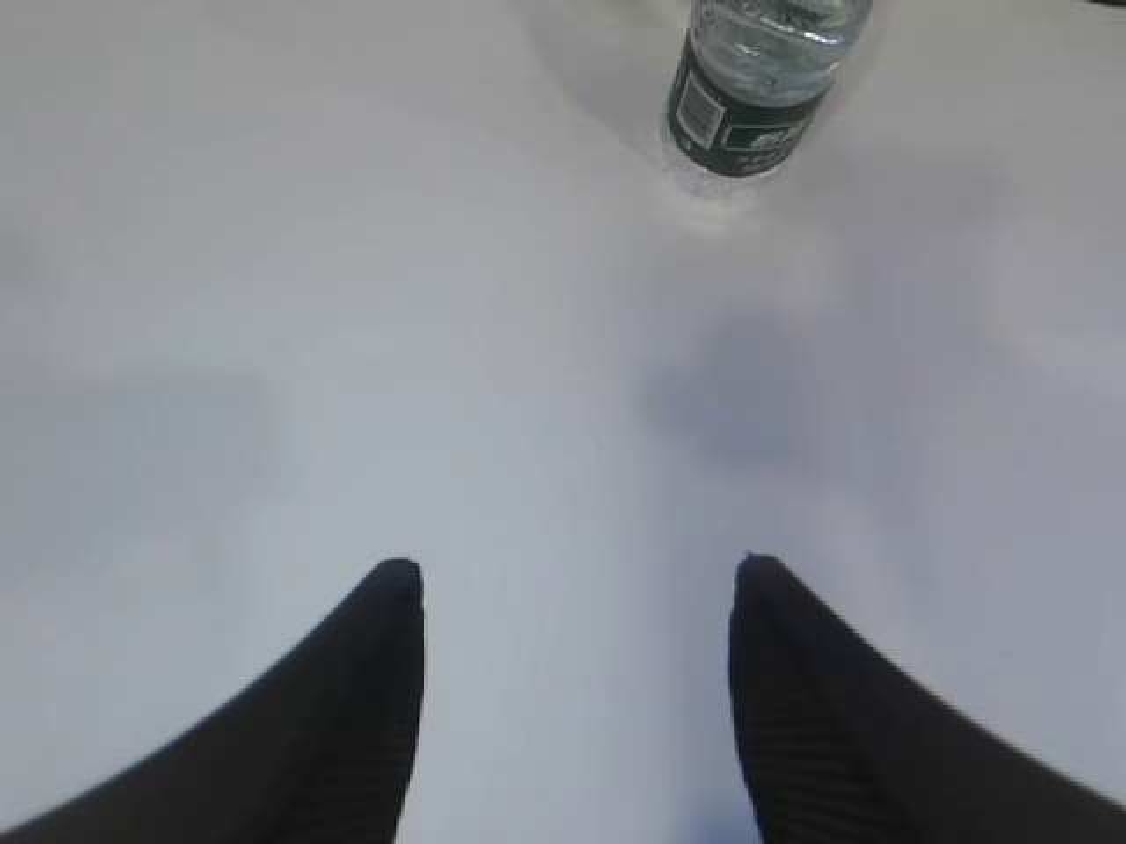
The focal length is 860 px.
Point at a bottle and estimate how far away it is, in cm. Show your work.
Position in the image: (760, 60)
Edges: (683, 57), (824, 96)
Size in the image = sqrt((824 - 683)^2 + (96 - 57)^2) = 146 px
True size ≈ 5.4 cm
Depth = focal length * true size / size in the image = 860 * 5.4 / 146 = 31.8 cm
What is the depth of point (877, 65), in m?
0.417
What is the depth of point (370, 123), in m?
0.397
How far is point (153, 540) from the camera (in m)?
0.351
